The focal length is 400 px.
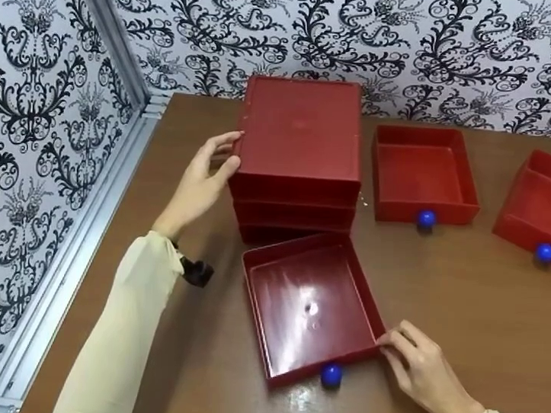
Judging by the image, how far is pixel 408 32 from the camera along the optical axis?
68.3cm

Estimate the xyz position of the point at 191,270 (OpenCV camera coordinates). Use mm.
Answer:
(-100, 77, 502)

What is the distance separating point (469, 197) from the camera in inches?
30.25

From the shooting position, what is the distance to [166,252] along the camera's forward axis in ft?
1.56

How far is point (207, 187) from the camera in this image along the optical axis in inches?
19.98

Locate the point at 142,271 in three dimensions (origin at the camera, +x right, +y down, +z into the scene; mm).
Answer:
(-143, 70, 457)

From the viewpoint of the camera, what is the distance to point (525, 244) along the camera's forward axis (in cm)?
68.6

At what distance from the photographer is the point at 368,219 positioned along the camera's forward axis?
757 mm

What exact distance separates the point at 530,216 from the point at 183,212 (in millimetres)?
613

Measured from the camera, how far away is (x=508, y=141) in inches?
33.00

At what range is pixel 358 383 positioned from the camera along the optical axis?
0.60 meters

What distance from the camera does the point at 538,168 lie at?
2.418ft

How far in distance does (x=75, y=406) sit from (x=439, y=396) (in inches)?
16.13

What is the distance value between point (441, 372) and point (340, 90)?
0.43 metres

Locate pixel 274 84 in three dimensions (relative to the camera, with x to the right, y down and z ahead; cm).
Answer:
(-0.1, -19.9, 64.0)
